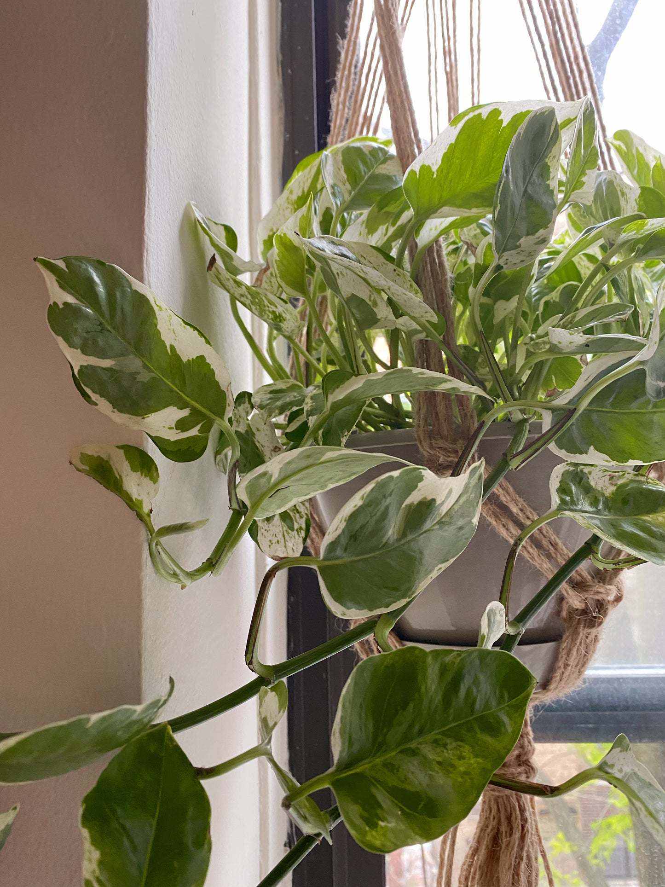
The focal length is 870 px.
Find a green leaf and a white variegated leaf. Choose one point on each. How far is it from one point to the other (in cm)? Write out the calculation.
Green leaf: pixel (423, 741), depth ≈ 27.9 cm
White variegated leaf: pixel (135, 356), depth ≈ 31.7 cm
Difference in the image plane ≈ 16.2 cm
Depth difference = 31.7 − 27.9 = 3.8 cm
Total distance = √(difference in the image plane² + depth difference²) = √(16.2² + 3.8²) = 16.6 cm
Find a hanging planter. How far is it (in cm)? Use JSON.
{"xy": [477, 560], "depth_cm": 39.8}
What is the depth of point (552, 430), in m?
0.344
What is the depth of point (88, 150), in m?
0.357
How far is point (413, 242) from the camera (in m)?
0.411
